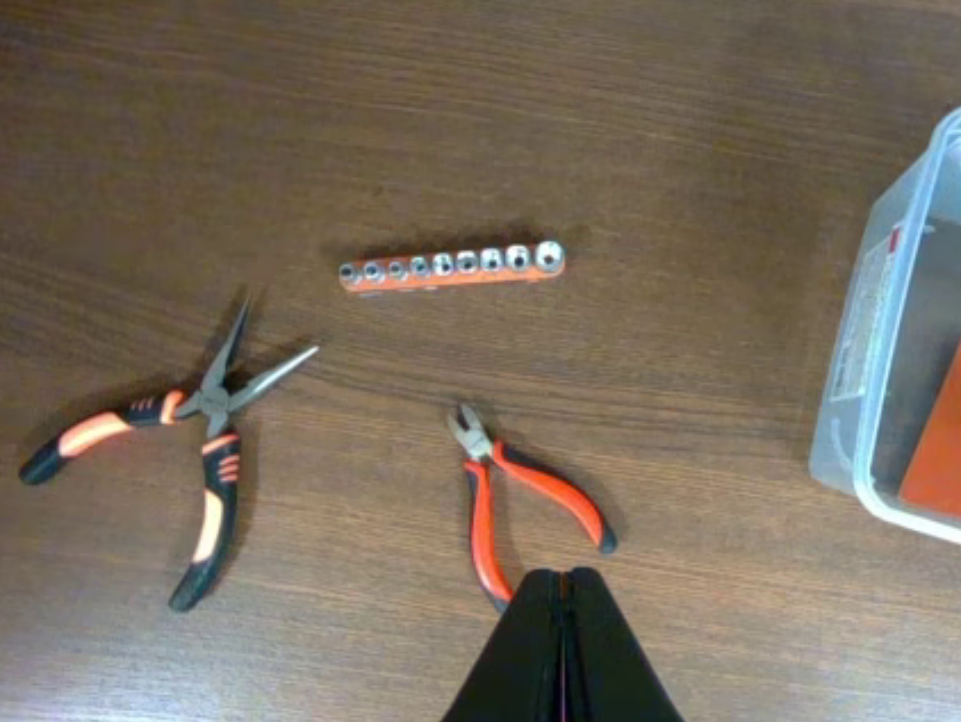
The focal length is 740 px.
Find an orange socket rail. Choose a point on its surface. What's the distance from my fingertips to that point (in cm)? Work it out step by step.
Where the fingertips would meet: at (562, 606), depth ≈ 9.5 cm
Orange socket rail: at (518, 263), depth ≈ 40.2 cm
Ahead = object depth − fingertip depth = 40.2 − 9.5 = 30.7 cm
Right of the fingertips ≈ -2.7 cm
Down from the fingertips ≈ -7.8 cm
Distance = √(ahead² + right² + down²) = √(30.7² + (-2.7)² + (-7.8)²) = 31.8 cm
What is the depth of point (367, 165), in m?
0.419
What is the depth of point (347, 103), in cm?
42.4
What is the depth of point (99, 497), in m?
0.394
